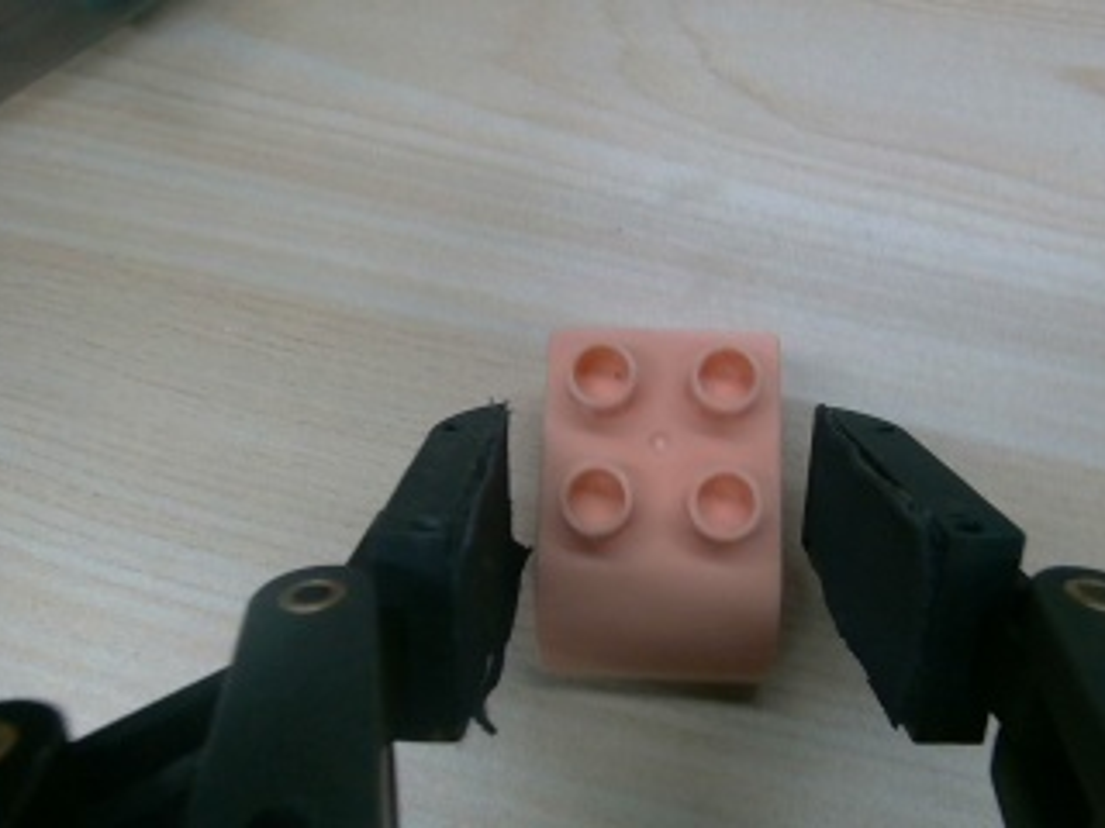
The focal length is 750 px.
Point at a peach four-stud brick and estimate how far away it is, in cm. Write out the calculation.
Location: (661, 450)
Opposite edges: (540, 505), (778, 505)
Apparent span = 778 − 540 = 238 px
True span ≈ 2.8 cm
Distance from the camera = focal length × true span / apparent span = 750 × 2.8 / 238 = 8.8 cm
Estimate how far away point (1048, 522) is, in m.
0.114
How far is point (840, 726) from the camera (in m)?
0.109
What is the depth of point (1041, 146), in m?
0.129
